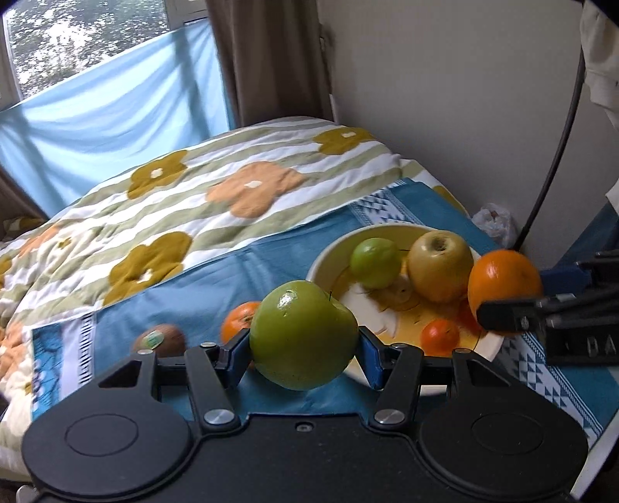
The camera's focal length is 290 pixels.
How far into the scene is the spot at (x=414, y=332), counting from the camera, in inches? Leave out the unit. 10.3
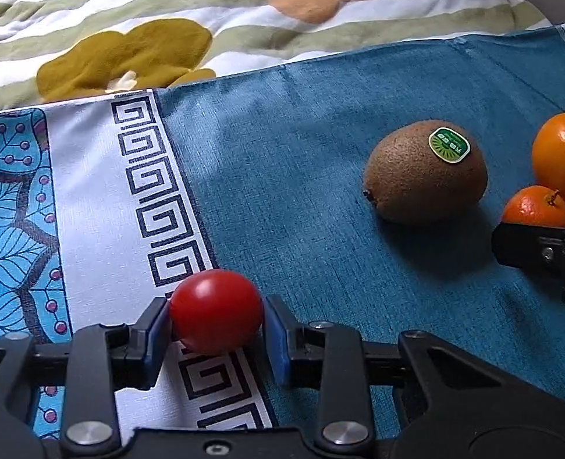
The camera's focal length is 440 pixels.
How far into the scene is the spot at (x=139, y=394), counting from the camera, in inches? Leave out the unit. 5.8
